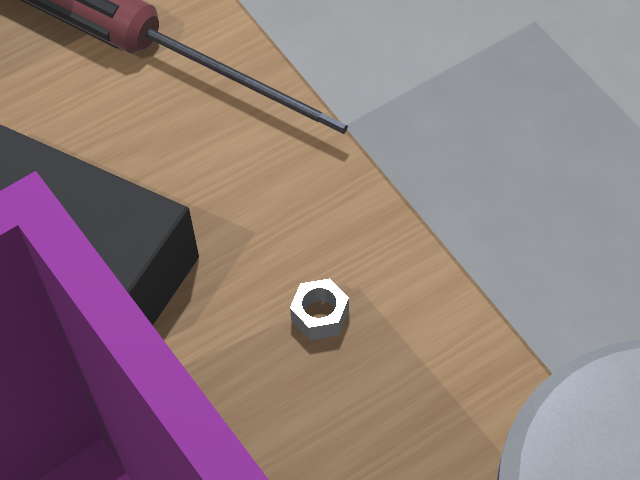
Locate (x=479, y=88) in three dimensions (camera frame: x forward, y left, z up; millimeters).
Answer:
(1490, -165, 157)

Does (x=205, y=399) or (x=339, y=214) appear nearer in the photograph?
(x=205, y=399)

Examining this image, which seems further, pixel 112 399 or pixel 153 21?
pixel 153 21

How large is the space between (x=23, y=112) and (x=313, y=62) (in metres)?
1.030

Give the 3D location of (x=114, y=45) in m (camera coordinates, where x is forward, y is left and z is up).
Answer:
(0.511, 0.073, 0.069)

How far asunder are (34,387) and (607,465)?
0.160 meters

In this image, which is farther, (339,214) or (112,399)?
(339,214)

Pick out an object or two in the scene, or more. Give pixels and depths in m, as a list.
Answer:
- nut (314, 295): 0.452 m

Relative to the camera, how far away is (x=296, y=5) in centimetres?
156.1

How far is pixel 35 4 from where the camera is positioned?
515mm

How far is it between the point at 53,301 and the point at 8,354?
0.026 m

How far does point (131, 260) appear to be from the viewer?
431 mm

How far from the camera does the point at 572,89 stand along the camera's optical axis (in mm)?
1485

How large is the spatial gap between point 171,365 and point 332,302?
0.147 m

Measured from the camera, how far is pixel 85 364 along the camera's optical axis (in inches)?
14.36

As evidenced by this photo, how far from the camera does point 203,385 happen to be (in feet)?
1.449

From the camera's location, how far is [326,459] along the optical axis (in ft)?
1.400

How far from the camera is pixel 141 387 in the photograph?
30.8cm
